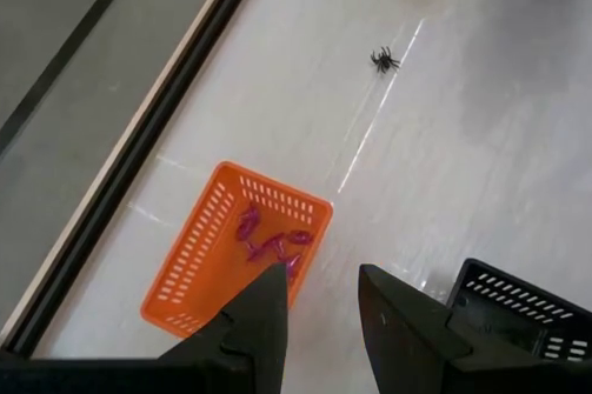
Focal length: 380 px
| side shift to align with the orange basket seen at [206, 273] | left: 3.6in |
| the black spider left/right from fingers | right: 3.7in |
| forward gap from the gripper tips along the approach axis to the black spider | 14.3in |
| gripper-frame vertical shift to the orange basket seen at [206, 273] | down: 5.0in |
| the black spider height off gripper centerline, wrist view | up: 2.8in |
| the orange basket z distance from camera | 14.7in |
